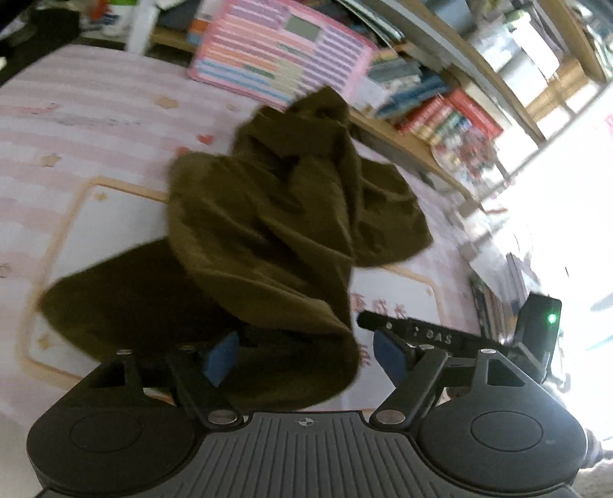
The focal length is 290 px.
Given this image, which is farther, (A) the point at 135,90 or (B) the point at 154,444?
(A) the point at 135,90

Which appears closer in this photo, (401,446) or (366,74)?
(401,446)

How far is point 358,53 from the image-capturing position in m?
0.44

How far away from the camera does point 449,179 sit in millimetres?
665

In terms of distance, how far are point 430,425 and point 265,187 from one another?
24.8 centimetres

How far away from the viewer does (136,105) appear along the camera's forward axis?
0.31 metres

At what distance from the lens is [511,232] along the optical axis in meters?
0.55

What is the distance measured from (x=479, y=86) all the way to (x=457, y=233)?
14.82 inches

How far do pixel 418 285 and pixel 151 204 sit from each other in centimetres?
37.0

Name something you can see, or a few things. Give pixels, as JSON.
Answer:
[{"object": "pink mat", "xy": [77, 115]}, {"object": "green light", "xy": [552, 318]}, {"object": "olive-brown garment", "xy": [268, 215]}]

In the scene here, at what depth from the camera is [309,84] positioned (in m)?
0.46

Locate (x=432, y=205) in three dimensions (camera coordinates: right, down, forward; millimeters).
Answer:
(283, -133, 597)

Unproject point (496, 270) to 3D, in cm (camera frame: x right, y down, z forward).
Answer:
(37.5, 1.2, 48.1)

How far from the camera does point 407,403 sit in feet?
0.21

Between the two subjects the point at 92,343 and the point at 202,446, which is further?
the point at 92,343

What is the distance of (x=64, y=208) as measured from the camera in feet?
0.64

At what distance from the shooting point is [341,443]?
5.1cm

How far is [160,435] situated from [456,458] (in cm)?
6.3
